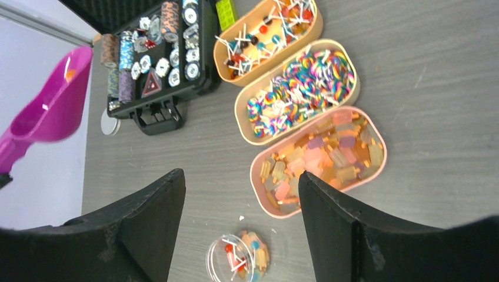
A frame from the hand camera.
The magenta scoop at [47, 120] — depth? The camera is 24.2 cm from the magenta scoop at [47, 120].
can u tell if the tan tray at [252, 19] is left or right of gripper From what I can see, right.
How far should I advance the hand so its fingertips are level with the jar at [238, 258]? 4.1 cm more.
Along the tool's pointing axis, how far past the tip is the tan tray at [252, 19]? About 37.1 cm, forward only.
In the photo, does the jar at [238, 258] appear to the left of the hand? Yes.
